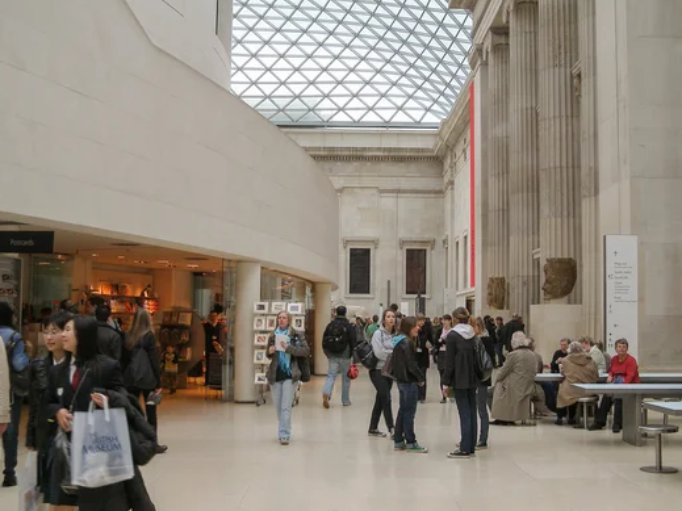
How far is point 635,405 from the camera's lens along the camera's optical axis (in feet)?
38.0

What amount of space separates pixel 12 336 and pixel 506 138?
28433mm

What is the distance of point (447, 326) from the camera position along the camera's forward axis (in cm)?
1676

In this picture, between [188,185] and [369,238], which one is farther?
[369,238]

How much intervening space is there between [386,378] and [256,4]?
182 ft

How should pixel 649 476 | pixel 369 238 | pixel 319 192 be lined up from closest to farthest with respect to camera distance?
pixel 649 476
pixel 319 192
pixel 369 238

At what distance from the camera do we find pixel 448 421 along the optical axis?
14.2 metres

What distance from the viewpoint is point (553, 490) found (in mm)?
8211

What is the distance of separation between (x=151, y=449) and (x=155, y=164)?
7.55 metres

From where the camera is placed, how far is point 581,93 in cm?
2244

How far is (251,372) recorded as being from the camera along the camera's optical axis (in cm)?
1636

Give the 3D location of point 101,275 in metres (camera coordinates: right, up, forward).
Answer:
(-5.67, -0.47, 19.41)

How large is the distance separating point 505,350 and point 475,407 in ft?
50.5

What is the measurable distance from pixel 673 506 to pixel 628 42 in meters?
12.0

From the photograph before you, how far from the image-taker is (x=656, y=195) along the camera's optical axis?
1668cm

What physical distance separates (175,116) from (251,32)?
5287 centimetres

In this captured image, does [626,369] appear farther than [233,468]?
Yes

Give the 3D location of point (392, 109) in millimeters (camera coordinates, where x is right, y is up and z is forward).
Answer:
(3876, 11023, 61523)

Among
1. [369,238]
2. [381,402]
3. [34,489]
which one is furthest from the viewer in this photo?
[369,238]

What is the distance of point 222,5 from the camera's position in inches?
1014

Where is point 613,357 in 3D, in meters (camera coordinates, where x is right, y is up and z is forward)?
(4.53, -1.71, 13.49)

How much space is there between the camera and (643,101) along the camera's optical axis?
16.9 metres

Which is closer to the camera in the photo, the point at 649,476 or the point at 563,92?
the point at 649,476
